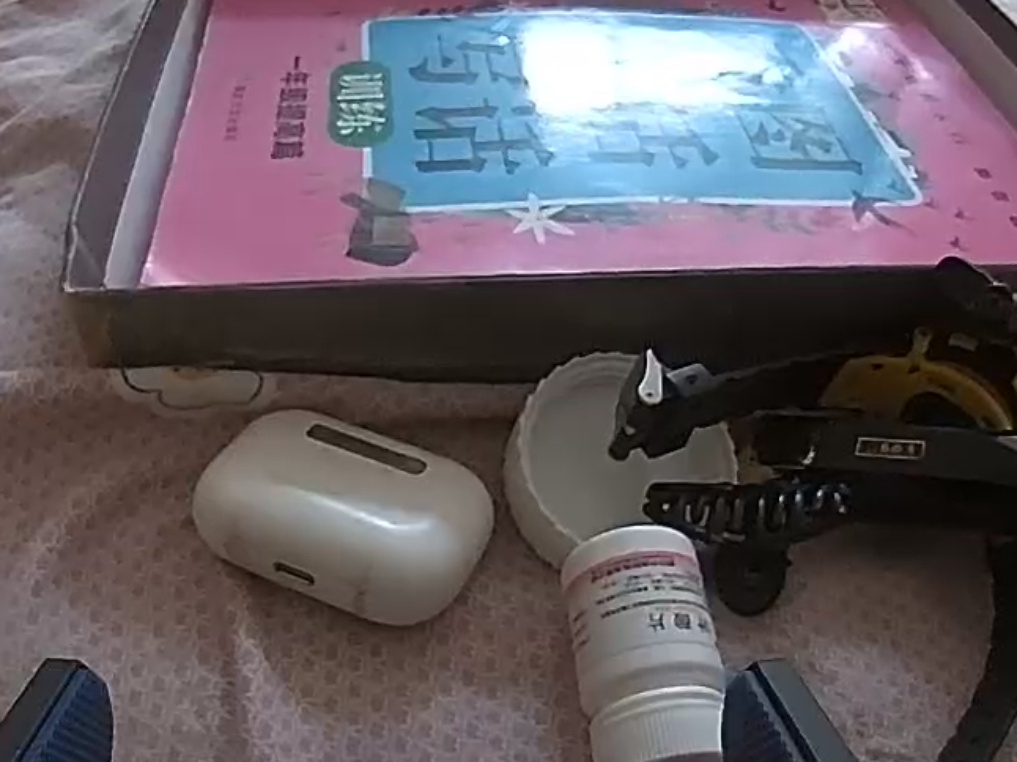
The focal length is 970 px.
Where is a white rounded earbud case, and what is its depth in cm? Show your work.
Position in the image: (343, 515)
Edges: (212, 462), (475, 567)
Size in pixels = √((475 - 212)² + (567 - 462)²) = 283 px
Physical size ≈ 5.8 cm
Distance from the camera = focal length × physical size / size in pixels = 970 × 5.8 / 283 = 19.9 cm
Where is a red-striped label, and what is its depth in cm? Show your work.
Position in the image: (641, 594)
Edges: (570, 605), (700, 591)
Size in pixels = √((700 - 570)² + (605 - 591)²) = 131 px
Physical size ≈ 2.4 cm
Distance from the camera = focal length × physical size / size in pixels = 970 × 2.4 / 131 = 17.8 cm
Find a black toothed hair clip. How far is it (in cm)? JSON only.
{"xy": [758, 518], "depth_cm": 19.1}
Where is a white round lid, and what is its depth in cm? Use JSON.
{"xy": [576, 447], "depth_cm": 20.3}
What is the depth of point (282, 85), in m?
0.304
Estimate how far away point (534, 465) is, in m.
0.201
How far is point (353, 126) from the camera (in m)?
0.288
